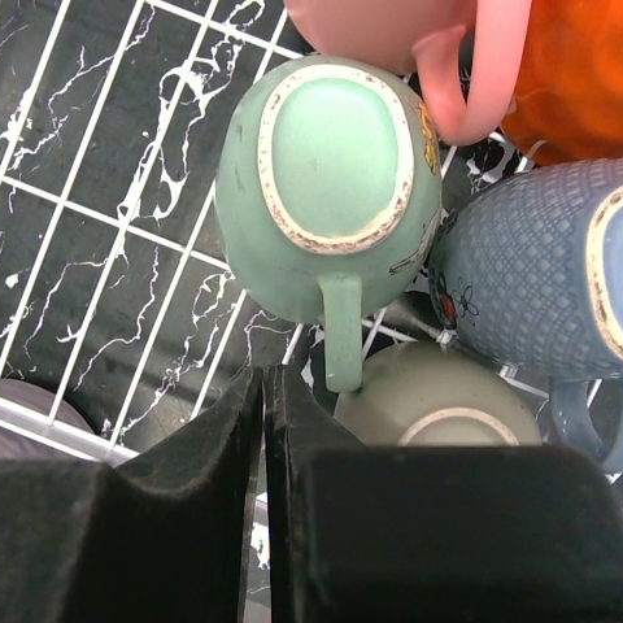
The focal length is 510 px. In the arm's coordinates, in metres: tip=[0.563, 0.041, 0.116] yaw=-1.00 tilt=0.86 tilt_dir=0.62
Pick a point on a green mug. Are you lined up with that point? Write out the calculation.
Green mug: at (329, 175)
Spot straight below the gripper: (266, 373)
Gap right in the image ≈ 0.017 m
Gap up in the image ≈ 0.053 m
Image right, in the arm's axes = (cos(yaw), sin(yaw)) = (cos(-1.00), sin(-1.00)) = (0.540, -0.841)
Image up, in the arm's axes = (-sin(yaw), cos(yaw)) = (0.841, 0.540)
Move = gap right × image right + gap up × image up = 0.017 × (0.540, -0.841) + 0.053 × (0.841, 0.540) = (0.054, 0.014) m
Goal = tip + move = (0.563, 0.041) + (0.054, 0.014) = (0.617, 0.055) m
Distance to move = √(0.054² + 0.014²) = 0.056 m
Lined up (within 0.02 m)? 0.056 ≥ 0.02, so no
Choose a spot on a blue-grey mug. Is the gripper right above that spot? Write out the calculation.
Blue-grey mug: at (569, 275)
Spot straight below the gripper: (266, 373)
Gap right in the image ≈ 0.069 m
Gap up in the image ≈ 0.026 m
Image right, in the arm's axes = (cos(yaw), sin(yaw)) = (cos(-1.00), sin(-1.00)) = (0.540, -0.841)
Image up, in the arm's axes = (-sin(yaw), cos(yaw)) = (0.841, 0.540)
Move = gap right × image right + gap up × image up = 0.069 × (0.540, -0.841) + 0.026 × (0.841, 0.540) = (0.059, -0.044) m
Goal = tip + move = (0.563, 0.041) + (0.059, -0.044) = (0.622, -0.003) m
Distance to move = √(0.059² + (-0.044)²) = 0.074 m
Lined up (within 0.02 m)? 0.074 ≥ 0.02, so no
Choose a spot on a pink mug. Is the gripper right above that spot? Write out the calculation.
Pink mug: at (404, 38)
Spot straight below the gripper: (266, 373)
Gap right in the image ≈ 0.043 m
Gap up in the image ≈ 0.106 m
Image right, in the arm's axes = (cos(yaw), sin(yaw)) = (cos(-1.00), sin(-1.00)) = (0.540, -0.841)
Image up, in the arm's axes = (-sin(yaw), cos(yaw)) = (0.841, 0.540)
Move = gap right × image right + gap up × image up = 0.043 × (0.540, -0.841) + 0.106 × (0.841, 0.540) = (0.112, 0.021) m
Goal = tip + move = (0.563, 0.041) + (0.112, 0.021) = (0.675, 0.062) m
Distance to move = √(0.112² + 0.021²) = 0.114 m
Lined up (within 0.02 m)? 0.114 ≥ 0.02, so no
